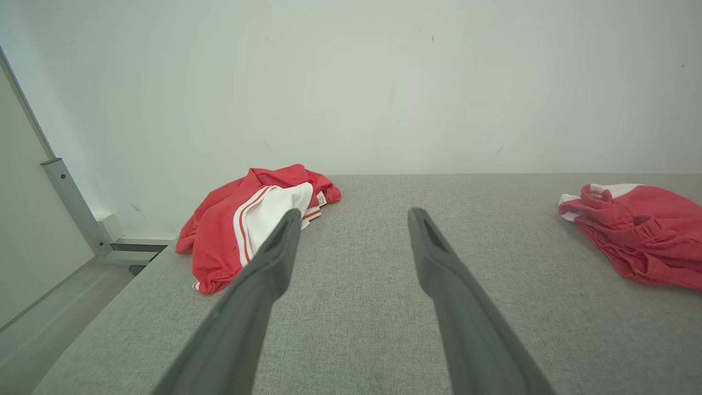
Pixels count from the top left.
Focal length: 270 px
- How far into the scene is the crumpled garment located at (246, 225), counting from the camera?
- It's roughly 0.296 m from the lens.
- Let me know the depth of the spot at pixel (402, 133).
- Its depth is about 0.654 m.
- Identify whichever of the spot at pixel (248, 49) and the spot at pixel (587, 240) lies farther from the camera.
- I think the spot at pixel (248, 49).
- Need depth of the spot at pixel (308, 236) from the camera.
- Close to 0.343 m.
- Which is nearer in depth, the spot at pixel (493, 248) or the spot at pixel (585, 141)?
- That's the spot at pixel (493, 248).
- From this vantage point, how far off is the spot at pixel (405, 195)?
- Approximately 0.424 m.
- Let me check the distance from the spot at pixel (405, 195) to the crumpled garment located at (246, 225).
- Somewhere around 0.242 m.
